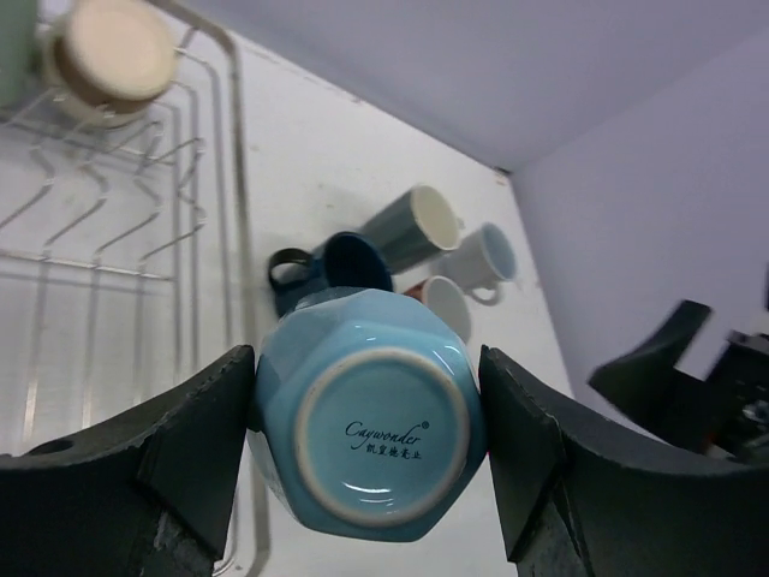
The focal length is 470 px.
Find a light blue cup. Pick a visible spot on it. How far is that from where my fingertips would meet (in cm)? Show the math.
Where the fingertips would meet: pixel (366, 369), depth ≈ 14.8 cm
Light blue cup: pixel (369, 441), depth ≈ 12.5 cm
Ahead = object depth − fingertip depth = 12.5 − 14.8 = -2.3 cm
Right of the fingertips ≈ 0.2 cm
Down from the fingertips ≈ 1.6 cm
Total distance = √(ahead² + right² + down²) = √((-2.3)² + 0.2² + 1.6²) = 2.8 cm
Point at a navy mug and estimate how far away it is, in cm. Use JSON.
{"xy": [345, 261], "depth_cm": 47.9}
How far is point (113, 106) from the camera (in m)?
0.309
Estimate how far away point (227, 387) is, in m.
0.115
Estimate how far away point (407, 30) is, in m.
0.629
